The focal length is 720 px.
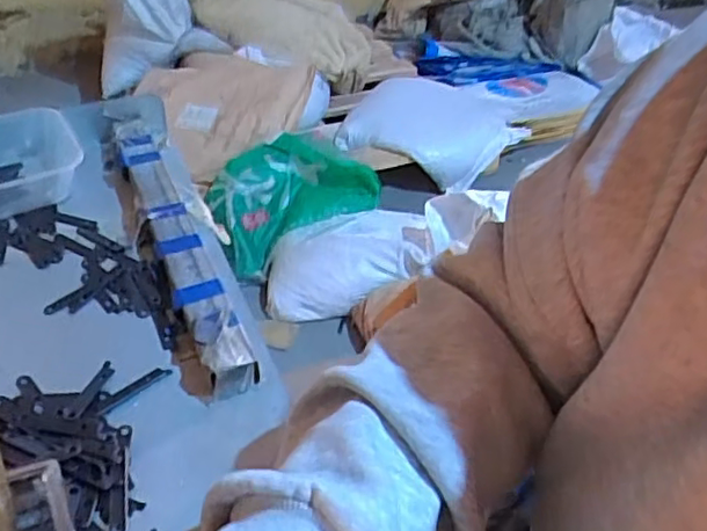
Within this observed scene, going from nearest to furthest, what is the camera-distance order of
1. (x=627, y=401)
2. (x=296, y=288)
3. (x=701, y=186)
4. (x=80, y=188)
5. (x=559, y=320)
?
(x=701, y=186) < (x=627, y=401) < (x=559, y=320) < (x=80, y=188) < (x=296, y=288)

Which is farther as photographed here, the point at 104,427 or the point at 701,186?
the point at 104,427

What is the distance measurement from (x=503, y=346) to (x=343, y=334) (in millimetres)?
1389

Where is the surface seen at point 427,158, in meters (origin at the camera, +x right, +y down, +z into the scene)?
(0.214, -0.312, 2.106)

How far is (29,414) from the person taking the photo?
1.333ft

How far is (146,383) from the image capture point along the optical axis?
43.2cm

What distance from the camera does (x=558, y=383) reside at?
1.110 feet

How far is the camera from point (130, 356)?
45.0 centimetres

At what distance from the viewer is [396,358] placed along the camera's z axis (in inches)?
13.77

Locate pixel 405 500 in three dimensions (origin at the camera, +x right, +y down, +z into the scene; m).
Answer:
(0.021, 0.097, 0.298)

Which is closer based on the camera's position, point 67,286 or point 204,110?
point 67,286

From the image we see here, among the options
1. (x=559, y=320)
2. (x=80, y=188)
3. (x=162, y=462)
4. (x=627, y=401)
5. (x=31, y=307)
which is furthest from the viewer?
(x=80, y=188)

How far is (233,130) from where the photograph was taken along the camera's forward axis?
206.1cm

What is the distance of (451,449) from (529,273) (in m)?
0.09

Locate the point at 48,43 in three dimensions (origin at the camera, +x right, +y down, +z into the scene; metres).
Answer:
(-1.111, -0.808, 2.636)

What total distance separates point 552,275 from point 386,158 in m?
1.74

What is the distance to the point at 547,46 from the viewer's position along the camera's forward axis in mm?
2686

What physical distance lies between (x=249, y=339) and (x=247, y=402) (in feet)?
0.13

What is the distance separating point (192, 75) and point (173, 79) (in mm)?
69

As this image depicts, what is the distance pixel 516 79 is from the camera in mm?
2584

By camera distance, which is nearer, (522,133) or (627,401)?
(627,401)

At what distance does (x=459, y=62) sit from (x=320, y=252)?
1194mm

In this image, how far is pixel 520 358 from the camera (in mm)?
342
